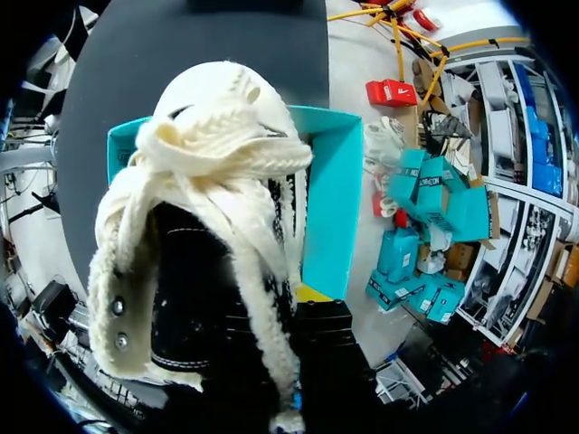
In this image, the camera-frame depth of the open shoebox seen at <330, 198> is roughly 26 centimeters.
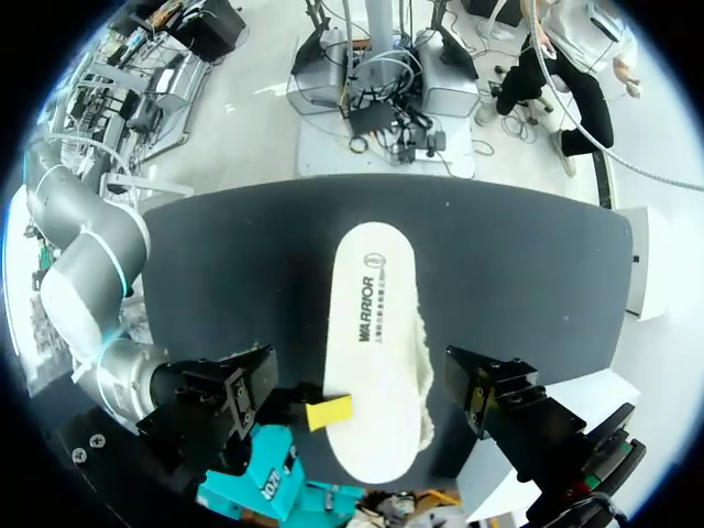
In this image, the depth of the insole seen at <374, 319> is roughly 18 centimeters.
